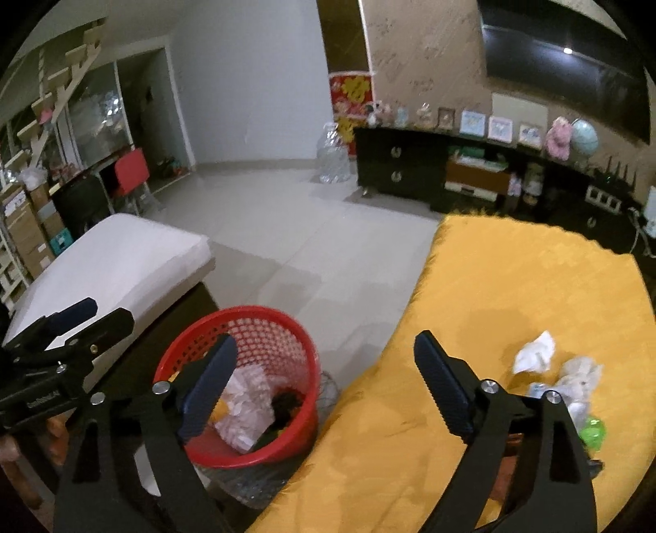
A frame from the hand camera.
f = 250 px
Prompt: How much distance separates the camera from the yellow-covered table seen at [513, 295]? No need to be exact.
Response: Approximately 28 cm.

Prompt: please estimate depth for the crumpled white paper seen at [535, 355]
No need to be exact.
Response: The camera is 19 cm from the crumpled white paper seen at [535, 355].

Prompt: What's the distance from my viewpoint to the basket seen at [287, 340]? No need to be exact.
Response: Close to 31 cm.

Prompt: Please identify which of the spot at [265, 125] and the spot at [399, 422] is nearest the camera.
Response: the spot at [399, 422]

Prompt: How much depth separates the spot at [184, 354] from the spot at [202, 167]? No need to be exact.
Response: The gap is 272 cm.

Prompt: Let me know whether the spot at [201, 391] is farther from the camera than 6 cm.
Response: Yes.

